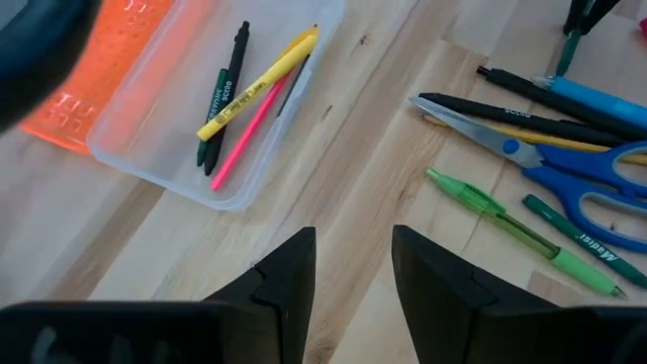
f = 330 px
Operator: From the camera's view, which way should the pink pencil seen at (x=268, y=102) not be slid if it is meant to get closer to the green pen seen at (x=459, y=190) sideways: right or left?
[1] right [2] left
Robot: [2]
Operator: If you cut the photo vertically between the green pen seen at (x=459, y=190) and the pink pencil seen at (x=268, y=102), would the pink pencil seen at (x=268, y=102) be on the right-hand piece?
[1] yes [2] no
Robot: [2]
